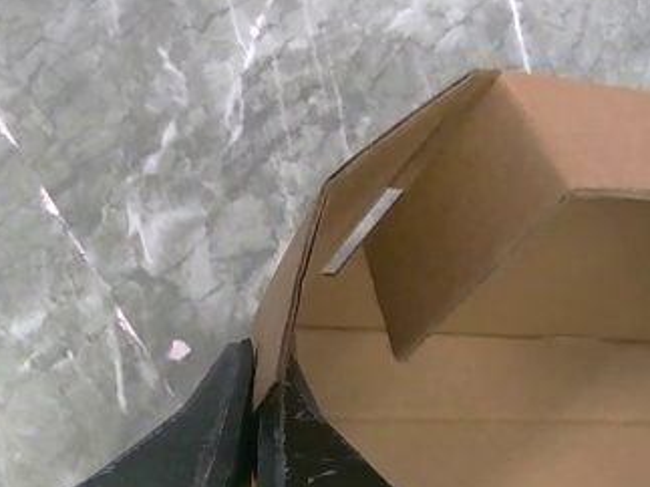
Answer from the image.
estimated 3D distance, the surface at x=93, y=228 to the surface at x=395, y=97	0.11 meters
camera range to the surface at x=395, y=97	0.27 meters
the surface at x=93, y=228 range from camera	0.23 meters
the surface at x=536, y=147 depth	0.11 meters
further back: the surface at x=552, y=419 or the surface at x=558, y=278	the surface at x=552, y=419
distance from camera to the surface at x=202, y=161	0.24 meters
